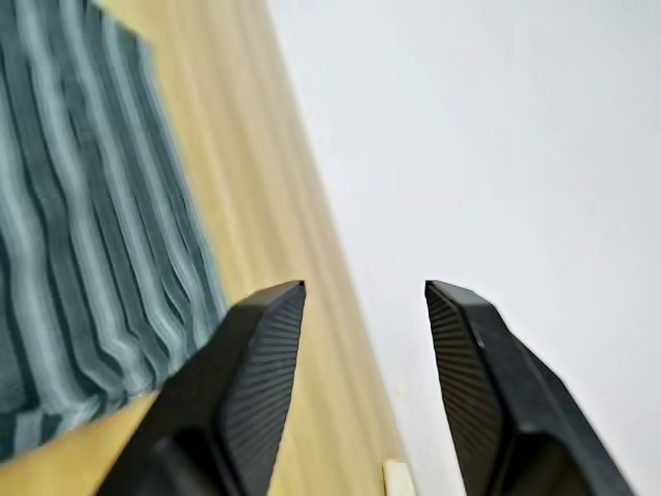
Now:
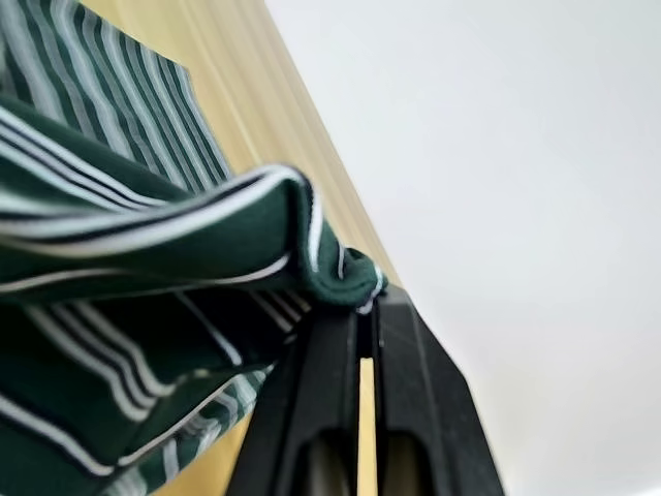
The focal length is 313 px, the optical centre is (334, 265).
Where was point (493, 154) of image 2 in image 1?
[469, 217]
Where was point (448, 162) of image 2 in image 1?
[427, 218]
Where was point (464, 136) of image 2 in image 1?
[444, 196]
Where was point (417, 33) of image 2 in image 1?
[412, 93]
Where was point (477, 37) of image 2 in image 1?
[467, 106]
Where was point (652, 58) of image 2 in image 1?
[630, 151]
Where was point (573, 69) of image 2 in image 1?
[553, 151]
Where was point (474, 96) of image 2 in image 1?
[458, 160]
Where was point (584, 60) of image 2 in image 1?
[564, 144]
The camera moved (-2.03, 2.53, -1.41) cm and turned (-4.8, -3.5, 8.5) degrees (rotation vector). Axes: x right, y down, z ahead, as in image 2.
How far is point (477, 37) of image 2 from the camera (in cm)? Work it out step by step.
Match in image 1: (467, 106)
Lens distortion: small
With the camera's turn undone = (467, 106) rotated by (4.8, 3.5, -8.5) degrees = (468, 45)
Disparity in x = 468 - 477 = -9 px, too small to triangulate
Estimated depth ≈ 52.9 cm
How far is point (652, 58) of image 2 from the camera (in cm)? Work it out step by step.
Match in image 1: (630, 151)
Lens distortion: too large to triangulate
Estimated depth ≈ 46.5 cm
